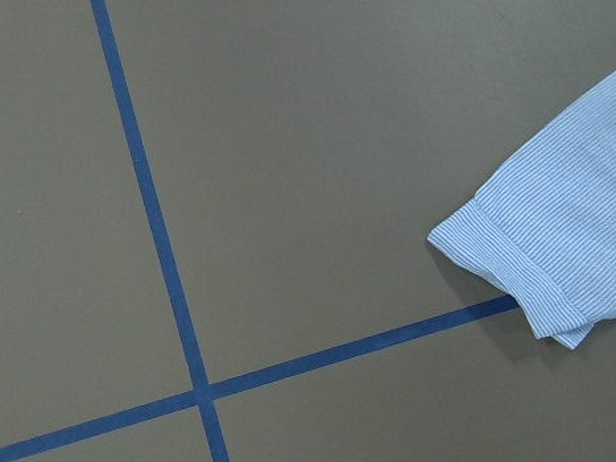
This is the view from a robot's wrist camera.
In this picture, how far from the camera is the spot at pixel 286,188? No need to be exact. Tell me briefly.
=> The spot at pixel 286,188 sits about 415mm away.
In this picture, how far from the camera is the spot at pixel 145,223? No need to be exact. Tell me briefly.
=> The spot at pixel 145,223 sits about 401mm away.
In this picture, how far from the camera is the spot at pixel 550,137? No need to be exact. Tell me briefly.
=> The spot at pixel 550,137 sits about 436mm away.
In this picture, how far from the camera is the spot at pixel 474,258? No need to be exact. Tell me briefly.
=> The spot at pixel 474,258 sits about 399mm away.
